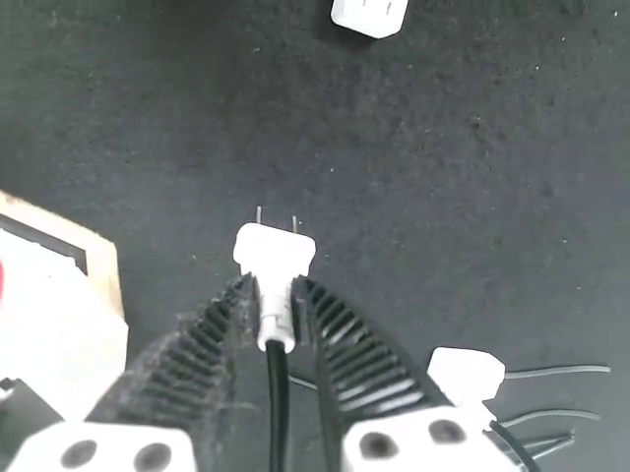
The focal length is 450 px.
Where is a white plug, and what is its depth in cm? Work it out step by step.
Location: (377, 19)
Edge pixels: (332, 19), (403, 19)
Size in pixels = 403 − 332 = 71 px
Physical size ≈ 3.5 cm
Depth = focal length × physical size / size in pixels = 450 × 3.5 / 71 = 22.2 cm
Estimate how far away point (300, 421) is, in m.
0.278
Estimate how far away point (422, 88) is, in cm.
24.3
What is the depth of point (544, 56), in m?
0.263
